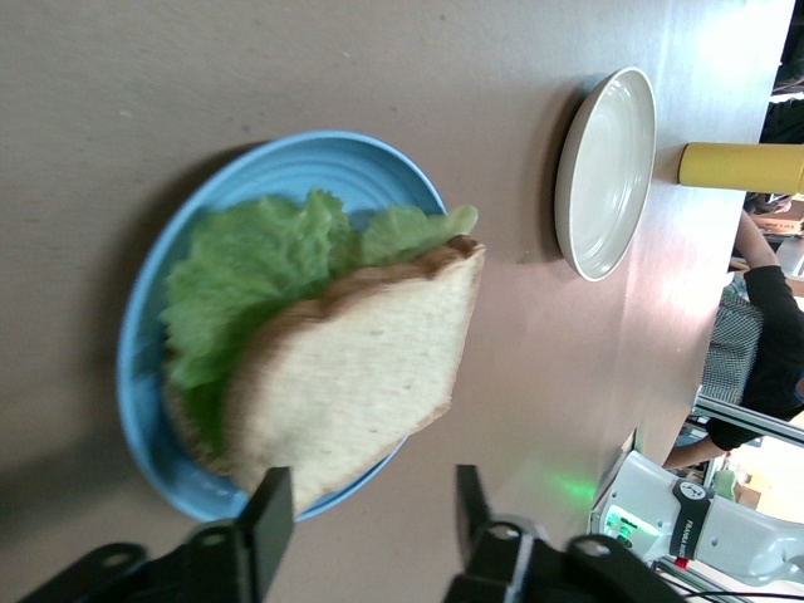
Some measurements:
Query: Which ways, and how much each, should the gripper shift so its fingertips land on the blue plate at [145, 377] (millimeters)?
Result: 95 mm left, 31 mm up, 33 mm forward
